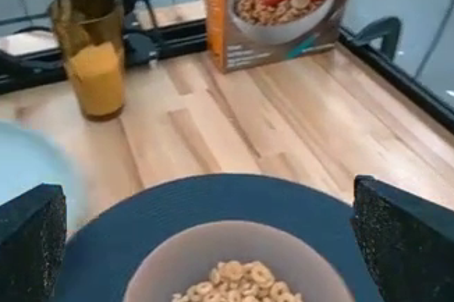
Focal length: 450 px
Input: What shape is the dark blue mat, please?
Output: Round
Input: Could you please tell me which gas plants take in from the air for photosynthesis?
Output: Carbon dioxide
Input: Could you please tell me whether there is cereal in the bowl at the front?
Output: Yes, the bowl at the front has cereal in it.
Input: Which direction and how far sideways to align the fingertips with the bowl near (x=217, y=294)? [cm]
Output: right by 3 centimeters
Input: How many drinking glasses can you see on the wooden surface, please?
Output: Just one
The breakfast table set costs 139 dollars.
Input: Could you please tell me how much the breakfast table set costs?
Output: The breakfast table set costs 139 dollars.
